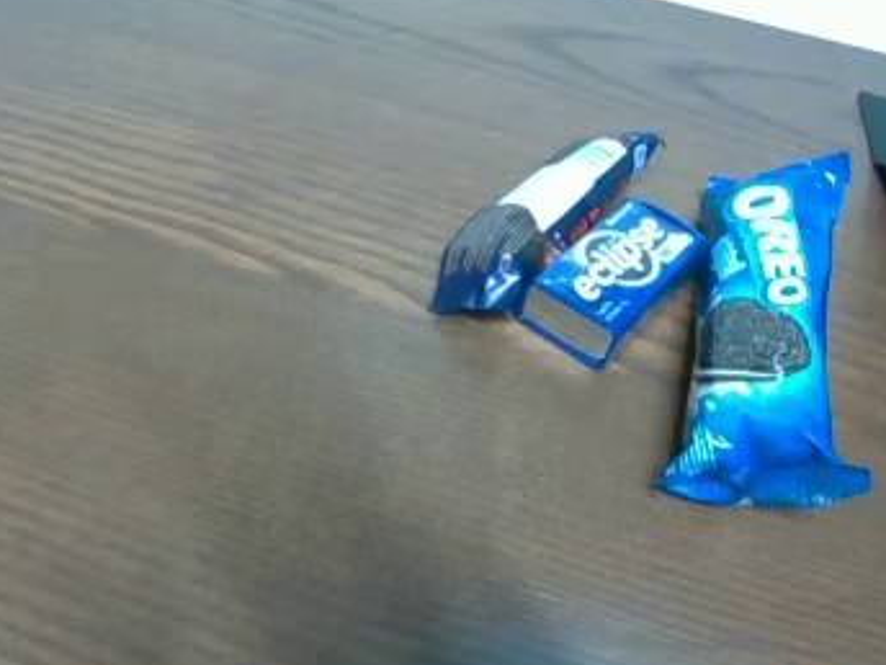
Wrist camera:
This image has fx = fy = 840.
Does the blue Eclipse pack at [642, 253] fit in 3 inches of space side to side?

Yes.

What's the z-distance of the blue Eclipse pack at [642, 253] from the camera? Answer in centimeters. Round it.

Around 32 centimeters.

